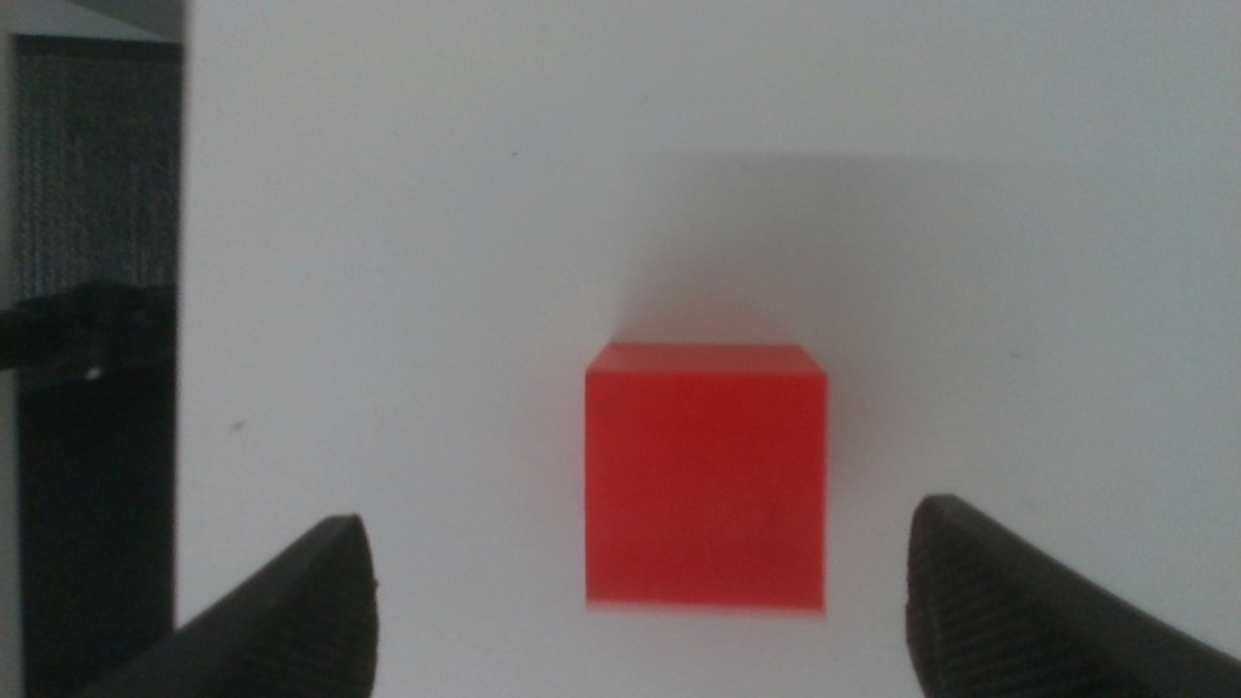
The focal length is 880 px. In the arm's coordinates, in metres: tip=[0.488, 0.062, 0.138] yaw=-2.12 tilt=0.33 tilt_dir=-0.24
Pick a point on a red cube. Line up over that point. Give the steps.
Red cube: at (706, 475)
Where the gripper would land: (676, 478)
Error right in the picture ≈ 0.006 m
Error up in the picture ≈ 0.000 m
Picture right, in the arm's axes = (cos(yaw), sin(yaw)) = (cos(-2.12), sin(-2.12)) = (-0.522, -0.853)
Picture up, in the arm's axes = (-sin(yaw), cos(yaw)) = (0.853, -0.522)
Move = error right × picture right + error up × picture up = 0.006 × (-0.522, -0.853) + 0.000 × (0.853, -0.522) = (-0.003, -0.005) m
New position = tip + move = (0.488, 0.062) + (-0.003, -0.005) = (0.485, 0.057) m
Length of the move = √((-0.003)² + (-0.005)²) = 0.006 m
Already lined up (within 0.02 m)? 0.006 < 0.02, so yes
